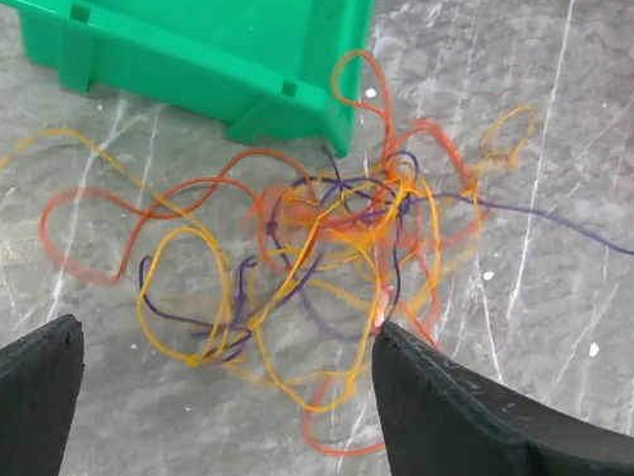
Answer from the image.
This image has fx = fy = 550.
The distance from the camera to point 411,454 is 11.3 centimetres.
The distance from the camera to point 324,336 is 32.3 centimetres.
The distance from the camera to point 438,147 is 37.2 centimetres.
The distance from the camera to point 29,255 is 25.7 centimetres.
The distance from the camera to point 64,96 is 27.2 centimetres.
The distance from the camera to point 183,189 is 29.4 centimetres.
